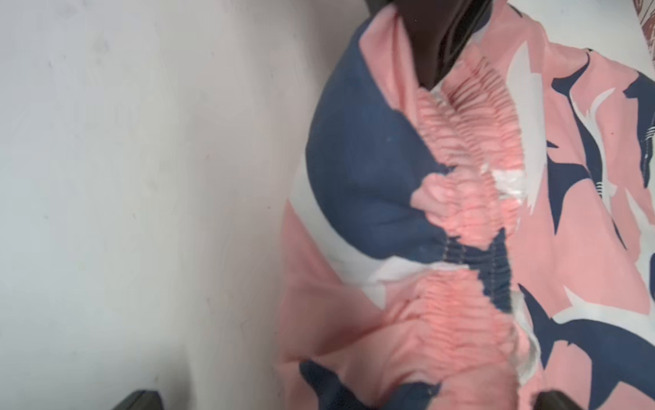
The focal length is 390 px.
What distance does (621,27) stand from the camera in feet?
1.379

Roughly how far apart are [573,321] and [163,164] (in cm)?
21.7

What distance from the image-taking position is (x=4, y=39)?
0.352ft

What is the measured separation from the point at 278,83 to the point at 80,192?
77 millimetres

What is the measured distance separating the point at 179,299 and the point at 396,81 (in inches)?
3.49

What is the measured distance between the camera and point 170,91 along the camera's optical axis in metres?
0.129

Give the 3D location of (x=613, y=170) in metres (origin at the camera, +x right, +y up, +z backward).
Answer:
(0.226, 0.026, -0.295)

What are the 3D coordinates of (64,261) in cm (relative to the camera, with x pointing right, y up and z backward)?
(-7.1, -1.4, -10.9)

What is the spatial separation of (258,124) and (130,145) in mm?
44

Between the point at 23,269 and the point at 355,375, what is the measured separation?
0.291 ft

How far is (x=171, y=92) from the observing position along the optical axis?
0.129 meters

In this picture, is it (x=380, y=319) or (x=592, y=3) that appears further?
(x=592, y=3)

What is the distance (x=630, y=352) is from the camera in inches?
8.70

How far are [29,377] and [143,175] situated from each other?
0.183 feet

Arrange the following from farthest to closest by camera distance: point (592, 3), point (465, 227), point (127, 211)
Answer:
point (592, 3)
point (127, 211)
point (465, 227)

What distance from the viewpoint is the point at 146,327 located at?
0.118 metres

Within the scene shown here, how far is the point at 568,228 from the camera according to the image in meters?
0.221

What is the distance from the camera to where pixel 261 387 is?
134 mm

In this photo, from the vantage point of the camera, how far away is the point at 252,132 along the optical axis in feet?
0.471

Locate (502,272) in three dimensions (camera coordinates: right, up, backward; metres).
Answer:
(0.043, -0.015, -0.093)

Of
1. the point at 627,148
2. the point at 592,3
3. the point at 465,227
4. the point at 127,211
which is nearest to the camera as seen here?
the point at 465,227

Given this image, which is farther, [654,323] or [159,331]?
[654,323]
